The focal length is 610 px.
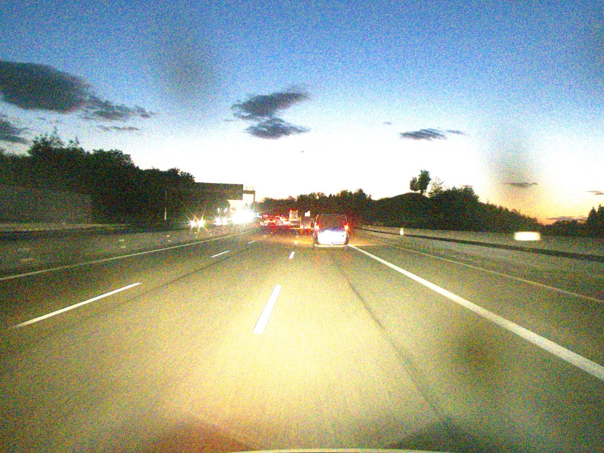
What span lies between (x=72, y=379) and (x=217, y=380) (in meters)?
1.42

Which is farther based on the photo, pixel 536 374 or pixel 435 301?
pixel 435 301

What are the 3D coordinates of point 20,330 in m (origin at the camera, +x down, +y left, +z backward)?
(1.40, 3.98, -8.73)

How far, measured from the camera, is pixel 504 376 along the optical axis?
6279mm

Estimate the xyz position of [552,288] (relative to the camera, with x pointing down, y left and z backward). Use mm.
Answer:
(1433, -6024, -14549)

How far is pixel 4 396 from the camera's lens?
548 cm

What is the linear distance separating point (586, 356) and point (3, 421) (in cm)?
615

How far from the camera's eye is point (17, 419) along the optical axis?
191 inches

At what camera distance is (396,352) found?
7506 mm

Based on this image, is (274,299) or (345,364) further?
(274,299)

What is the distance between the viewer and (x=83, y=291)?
13.6 metres

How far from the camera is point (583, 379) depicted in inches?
241

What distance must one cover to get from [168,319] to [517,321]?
18.4ft

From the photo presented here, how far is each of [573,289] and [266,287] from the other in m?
7.20

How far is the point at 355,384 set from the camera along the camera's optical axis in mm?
6007

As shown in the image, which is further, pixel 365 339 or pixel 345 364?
pixel 365 339

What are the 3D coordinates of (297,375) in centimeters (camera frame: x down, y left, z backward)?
(147, 5, -630)

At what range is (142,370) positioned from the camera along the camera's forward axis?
21.2ft

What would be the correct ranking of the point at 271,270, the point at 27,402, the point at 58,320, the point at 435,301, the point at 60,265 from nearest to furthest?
the point at 27,402 → the point at 58,320 → the point at 435,301 → the point at 271,270 → the point at 60,265

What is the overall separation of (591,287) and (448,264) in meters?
8.93

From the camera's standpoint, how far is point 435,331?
8.86 metres

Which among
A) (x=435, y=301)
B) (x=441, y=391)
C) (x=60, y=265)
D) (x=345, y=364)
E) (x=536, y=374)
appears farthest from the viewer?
(x=60, y=265)

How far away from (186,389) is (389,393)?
1892 millimetres
